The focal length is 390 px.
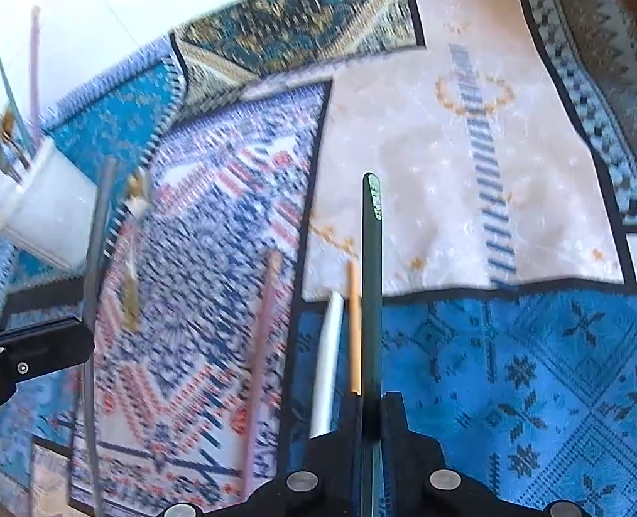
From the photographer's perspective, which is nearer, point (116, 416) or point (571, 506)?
point (571, 506)

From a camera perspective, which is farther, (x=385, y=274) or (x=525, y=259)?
(x=385, y=274)

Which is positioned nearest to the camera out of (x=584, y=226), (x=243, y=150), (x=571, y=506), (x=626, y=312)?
(x=571, y=506)

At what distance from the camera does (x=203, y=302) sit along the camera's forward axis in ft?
0.73

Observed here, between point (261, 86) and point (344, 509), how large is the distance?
1.099ft

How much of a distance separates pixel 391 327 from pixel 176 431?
0.13m

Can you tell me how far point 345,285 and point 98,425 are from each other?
0.19m

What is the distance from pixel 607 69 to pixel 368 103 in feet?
0.61

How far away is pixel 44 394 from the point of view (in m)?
0.25

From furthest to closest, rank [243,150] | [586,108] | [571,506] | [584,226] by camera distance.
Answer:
[243,150] → [586,108] → [584,226] → [571,506]

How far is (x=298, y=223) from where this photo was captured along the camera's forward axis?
0.22 metres

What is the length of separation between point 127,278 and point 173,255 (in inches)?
1.78

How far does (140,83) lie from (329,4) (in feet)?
0.76

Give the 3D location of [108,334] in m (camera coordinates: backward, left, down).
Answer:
(-0.243, 0.151, 0.048)

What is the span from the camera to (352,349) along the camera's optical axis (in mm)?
172

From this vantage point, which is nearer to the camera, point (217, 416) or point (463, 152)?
point (217, 416)

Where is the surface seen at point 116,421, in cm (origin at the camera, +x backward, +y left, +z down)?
(-20.5, 13.1, 9.7)

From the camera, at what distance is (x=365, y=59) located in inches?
11.42

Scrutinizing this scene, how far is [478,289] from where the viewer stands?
0.540 feet

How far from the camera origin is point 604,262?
0.15 m

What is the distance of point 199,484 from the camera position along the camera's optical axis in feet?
0.55

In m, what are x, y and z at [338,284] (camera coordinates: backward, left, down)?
(-0.194, -0.010, 0.013)

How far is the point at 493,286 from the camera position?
163 millimetres
